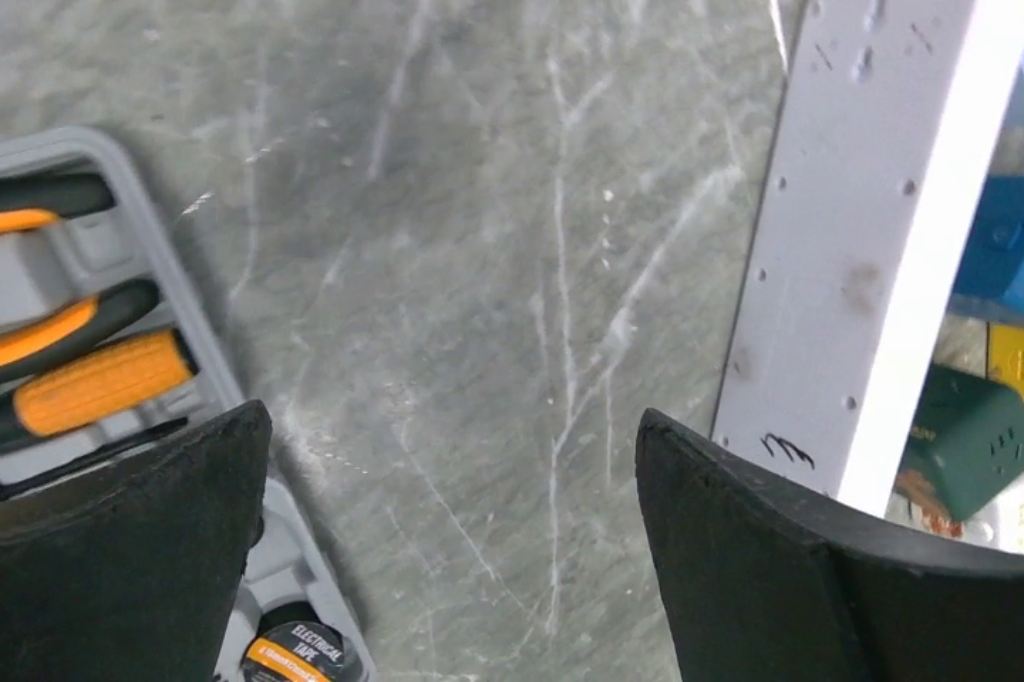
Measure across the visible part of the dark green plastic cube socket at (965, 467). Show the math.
True size ≈ 7.1 cm
Opposite edges: (950, 517), (992, 382)
Size in the image = sqrt((992 - 950)^2 + (517 - 382)^2) = 141 px
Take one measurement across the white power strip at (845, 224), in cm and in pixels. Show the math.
True size ≈ 8.2 cm
Opposite edges: (763, 200), (958, 259)
Size in the image = sqrt((958 - 763)^2 + (259 - 200)^2) = 204 px
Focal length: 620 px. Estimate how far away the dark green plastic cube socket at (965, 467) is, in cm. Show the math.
Depth = focal length * true size / size in the image = 620 * 7.1 / 141 = 31.2 cm
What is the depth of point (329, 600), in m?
0.254
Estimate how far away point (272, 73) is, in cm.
21.7
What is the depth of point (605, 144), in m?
0.260
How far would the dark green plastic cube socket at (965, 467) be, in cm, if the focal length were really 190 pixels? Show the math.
Depth = focal length * true size / size in the image = 190 * 7.1 / 141 = 9.6 cm
